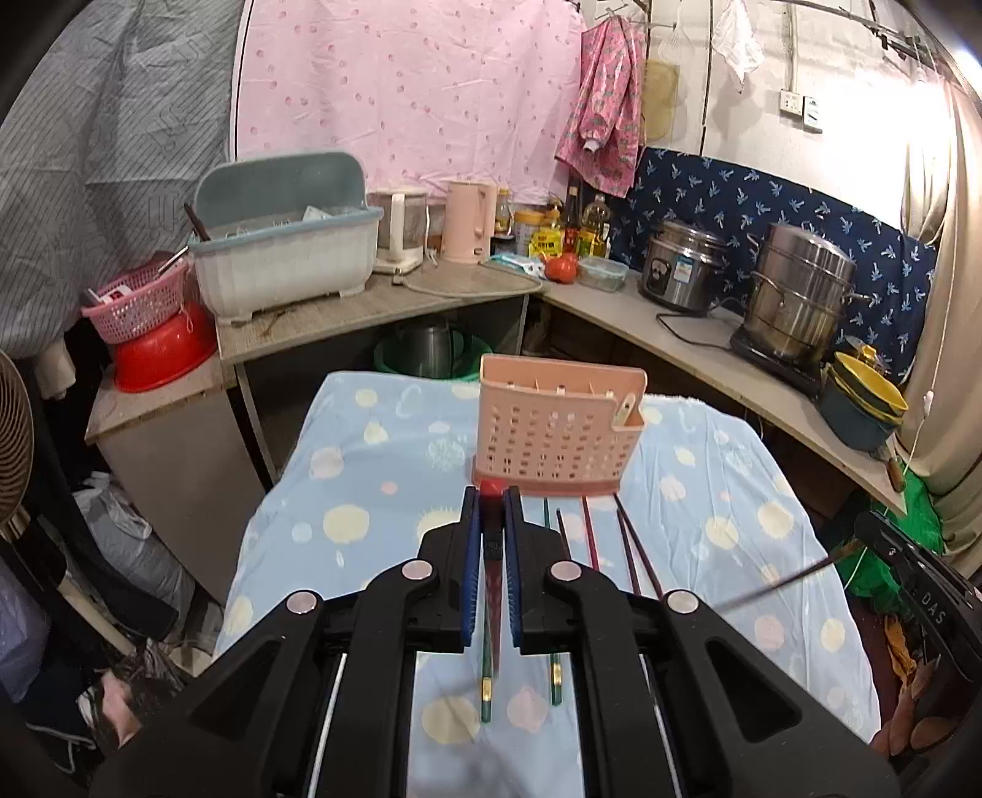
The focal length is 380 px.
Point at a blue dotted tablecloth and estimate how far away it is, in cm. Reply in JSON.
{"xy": [369, 491], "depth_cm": 41.6}
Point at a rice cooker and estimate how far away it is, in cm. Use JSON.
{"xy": [682, 271], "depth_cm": 95.5}
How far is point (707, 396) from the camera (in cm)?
76.1
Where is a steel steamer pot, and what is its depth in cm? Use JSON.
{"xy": [798, 289], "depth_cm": 63.8}
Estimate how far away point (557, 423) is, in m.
0.384
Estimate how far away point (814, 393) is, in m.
0.681
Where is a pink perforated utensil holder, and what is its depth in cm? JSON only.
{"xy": [556, 439], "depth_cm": 39.7}
